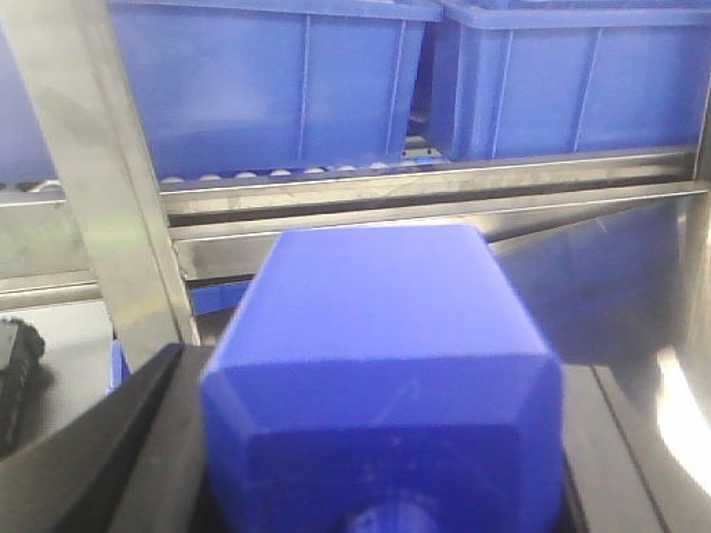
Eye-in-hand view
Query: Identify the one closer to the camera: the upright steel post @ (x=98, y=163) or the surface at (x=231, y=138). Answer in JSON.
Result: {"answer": "upright steel post @ (x=98, y=163)"}
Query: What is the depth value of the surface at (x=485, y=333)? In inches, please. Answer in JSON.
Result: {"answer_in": 3.4}
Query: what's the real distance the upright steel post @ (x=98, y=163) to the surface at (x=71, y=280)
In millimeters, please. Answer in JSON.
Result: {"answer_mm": 128}
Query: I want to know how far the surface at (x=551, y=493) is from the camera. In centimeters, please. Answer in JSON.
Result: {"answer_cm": 8.4}
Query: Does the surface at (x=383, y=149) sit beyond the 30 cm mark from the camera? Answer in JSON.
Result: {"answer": true}
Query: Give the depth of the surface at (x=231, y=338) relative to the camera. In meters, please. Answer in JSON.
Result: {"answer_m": 0.087}
